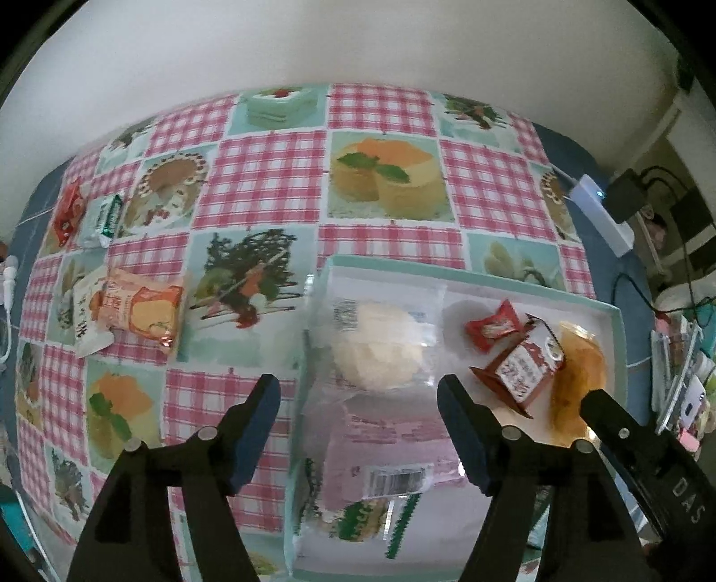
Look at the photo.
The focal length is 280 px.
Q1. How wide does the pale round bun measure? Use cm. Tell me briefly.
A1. Maybe 5.1 centimetres.

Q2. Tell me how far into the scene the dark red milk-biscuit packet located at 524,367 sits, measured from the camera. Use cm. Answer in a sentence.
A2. It's about 16.3 centimetres away.

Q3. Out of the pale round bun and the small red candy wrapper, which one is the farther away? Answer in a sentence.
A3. The small red candy wrapper is the more distant one.

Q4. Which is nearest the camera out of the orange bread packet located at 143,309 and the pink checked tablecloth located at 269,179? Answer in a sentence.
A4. That's the orange bread packet.

